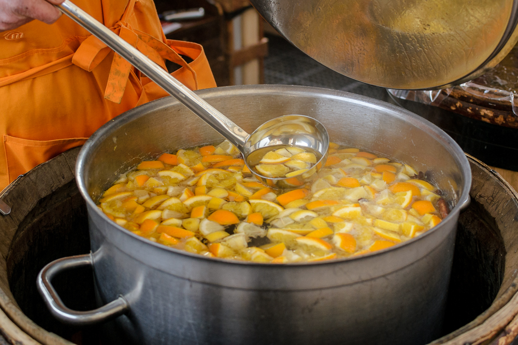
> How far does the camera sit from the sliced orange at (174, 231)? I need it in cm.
~88.0 cm
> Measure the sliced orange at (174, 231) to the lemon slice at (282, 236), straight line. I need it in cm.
~13.5 cm
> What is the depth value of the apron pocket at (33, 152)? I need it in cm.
~95.7 cm
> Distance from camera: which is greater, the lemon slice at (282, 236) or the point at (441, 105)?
The point at (441, 105)
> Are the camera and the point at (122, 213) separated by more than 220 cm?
No
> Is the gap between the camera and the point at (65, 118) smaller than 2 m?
Yes
